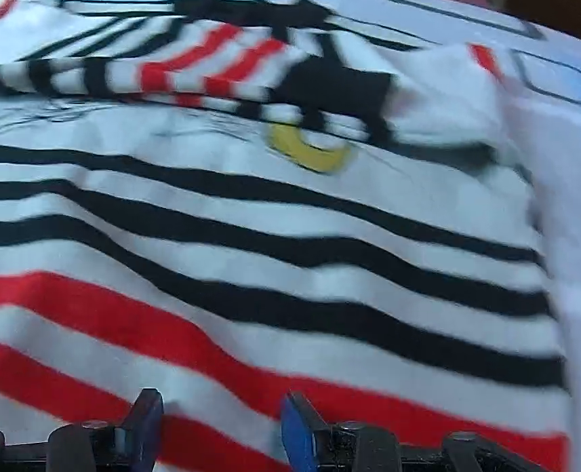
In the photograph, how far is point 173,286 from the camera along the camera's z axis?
198 mm

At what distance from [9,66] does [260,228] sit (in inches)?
8.74

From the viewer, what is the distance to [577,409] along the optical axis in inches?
6.92

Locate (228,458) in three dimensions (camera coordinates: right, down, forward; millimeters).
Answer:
(-18, 67, 142)

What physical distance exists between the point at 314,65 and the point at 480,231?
0.583 ft

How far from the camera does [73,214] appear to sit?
21.2 centimetres

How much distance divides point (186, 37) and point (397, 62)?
0.168 metres

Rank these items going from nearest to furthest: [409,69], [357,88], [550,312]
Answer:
[550,312]
[357,88]
[409,69]

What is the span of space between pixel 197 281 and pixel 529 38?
0.559 metres

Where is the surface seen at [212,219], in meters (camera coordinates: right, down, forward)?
(-0.036, -0.008, 0.230)

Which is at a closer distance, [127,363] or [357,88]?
[127,363]

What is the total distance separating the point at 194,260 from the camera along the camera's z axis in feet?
0.689

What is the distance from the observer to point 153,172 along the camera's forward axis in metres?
0.252

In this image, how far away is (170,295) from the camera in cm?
19.3

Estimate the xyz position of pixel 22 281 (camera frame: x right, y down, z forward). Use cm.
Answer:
(-10.1, 1.6, 17.2)

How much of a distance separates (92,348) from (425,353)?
12.3 centimetres

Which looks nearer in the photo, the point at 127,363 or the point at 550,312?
the point at 127,363

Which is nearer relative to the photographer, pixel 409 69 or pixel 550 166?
pixel 550 166

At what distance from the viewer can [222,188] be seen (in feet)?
0.814

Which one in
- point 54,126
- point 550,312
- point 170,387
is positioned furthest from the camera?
point 54,126

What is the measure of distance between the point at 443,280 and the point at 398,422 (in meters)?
0.077

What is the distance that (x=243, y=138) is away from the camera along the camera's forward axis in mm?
281

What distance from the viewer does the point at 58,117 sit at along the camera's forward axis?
0.933ft
